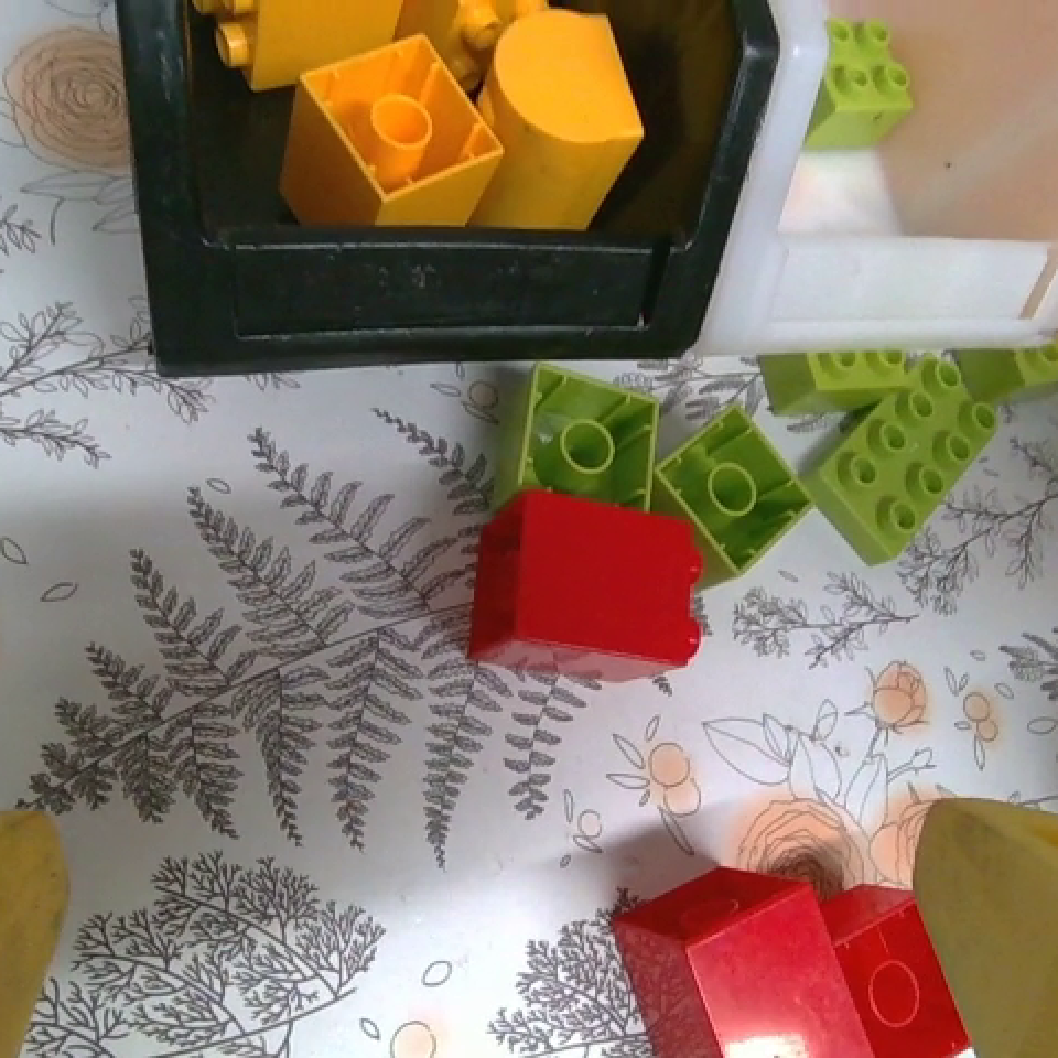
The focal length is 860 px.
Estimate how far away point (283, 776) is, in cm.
17.6
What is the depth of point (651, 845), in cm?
19.6
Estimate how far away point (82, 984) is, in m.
0.156
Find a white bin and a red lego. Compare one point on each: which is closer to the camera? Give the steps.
White bin: at (907, 265), depth: about 21.2 cm
Red lego: at (587, 585), depth: about 17.3 cm
Comparison: 17.3 < 21.2
Closer: red lego
